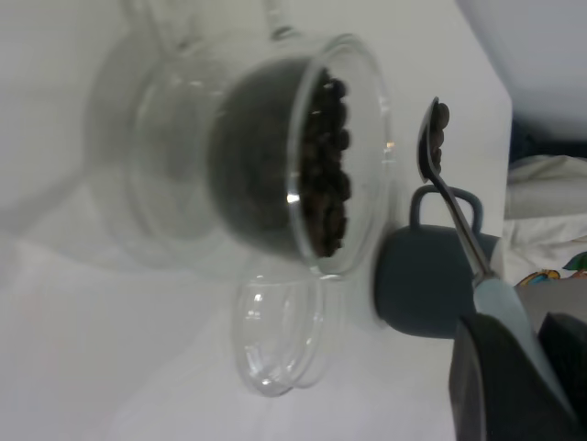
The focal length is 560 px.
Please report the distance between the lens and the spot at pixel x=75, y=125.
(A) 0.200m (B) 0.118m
A
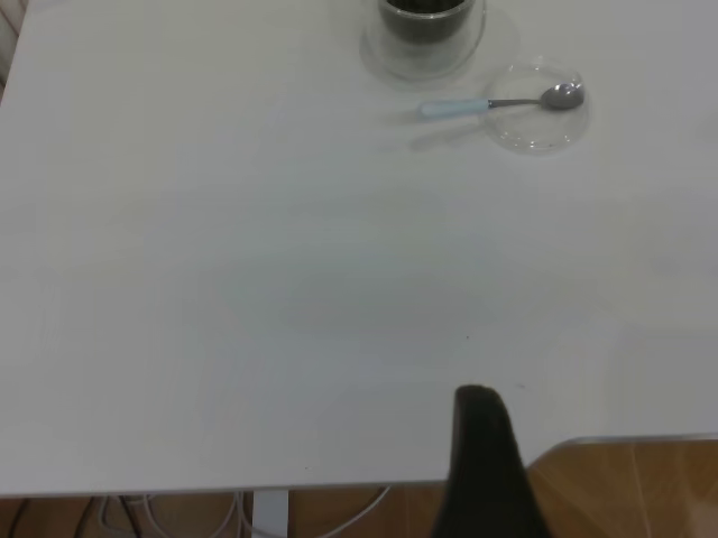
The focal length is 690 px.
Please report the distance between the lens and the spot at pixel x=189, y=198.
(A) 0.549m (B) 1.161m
A
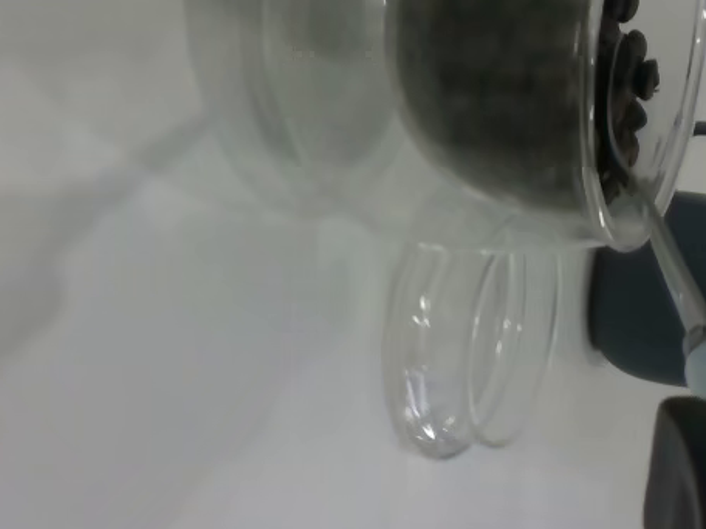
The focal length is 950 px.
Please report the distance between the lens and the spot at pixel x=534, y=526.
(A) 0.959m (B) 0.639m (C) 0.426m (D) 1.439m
C
